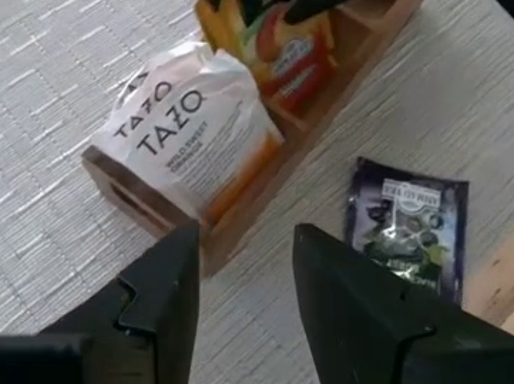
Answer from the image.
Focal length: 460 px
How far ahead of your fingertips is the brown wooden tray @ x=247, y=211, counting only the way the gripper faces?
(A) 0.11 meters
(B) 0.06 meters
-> A
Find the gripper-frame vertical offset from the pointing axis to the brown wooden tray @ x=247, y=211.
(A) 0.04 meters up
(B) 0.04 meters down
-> B
